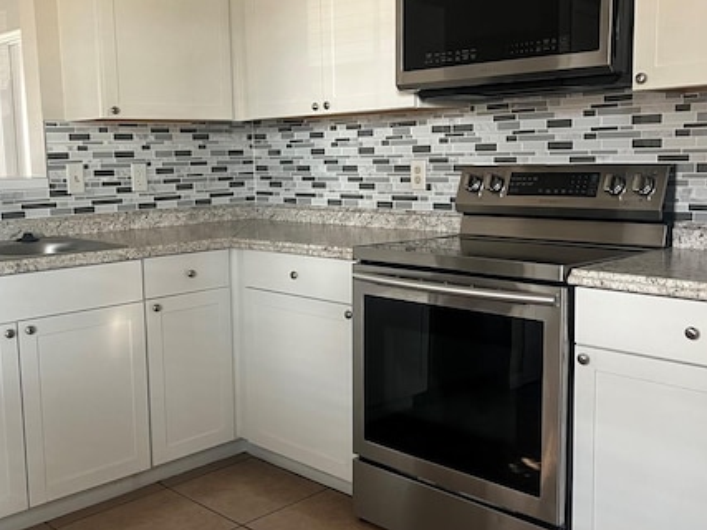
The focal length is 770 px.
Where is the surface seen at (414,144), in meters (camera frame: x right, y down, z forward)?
(0.24, -0.47, 2.98)

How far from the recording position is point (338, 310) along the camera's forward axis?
257 centimetres

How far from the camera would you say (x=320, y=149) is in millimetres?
3325

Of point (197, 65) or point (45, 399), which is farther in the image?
point (197, 65)

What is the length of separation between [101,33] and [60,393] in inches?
51.8

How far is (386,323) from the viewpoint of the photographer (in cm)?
236

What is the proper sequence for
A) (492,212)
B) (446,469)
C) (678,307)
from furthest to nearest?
1. (492,212)
2. (446,469)
3. (678,307)

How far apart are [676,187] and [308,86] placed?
1.37 m

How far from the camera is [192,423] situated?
2861 mm

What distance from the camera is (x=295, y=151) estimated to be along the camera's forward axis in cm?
343

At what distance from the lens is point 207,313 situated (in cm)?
287

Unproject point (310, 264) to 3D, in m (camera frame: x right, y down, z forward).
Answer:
(-0.15, 0.00, 2.63)

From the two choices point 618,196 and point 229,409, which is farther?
point 229,409

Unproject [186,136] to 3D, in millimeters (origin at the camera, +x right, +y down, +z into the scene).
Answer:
(-746, -572, 3378)

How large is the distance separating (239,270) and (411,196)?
73 cm

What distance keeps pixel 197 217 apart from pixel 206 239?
0.62m

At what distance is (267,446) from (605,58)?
1809mm

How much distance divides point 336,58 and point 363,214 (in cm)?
65

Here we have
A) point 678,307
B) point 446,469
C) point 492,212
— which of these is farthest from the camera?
point 492,212

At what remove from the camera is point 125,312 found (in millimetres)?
2614

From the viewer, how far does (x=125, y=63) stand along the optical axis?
112 inches

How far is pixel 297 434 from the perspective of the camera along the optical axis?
279cm

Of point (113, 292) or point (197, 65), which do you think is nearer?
point (113, 292)
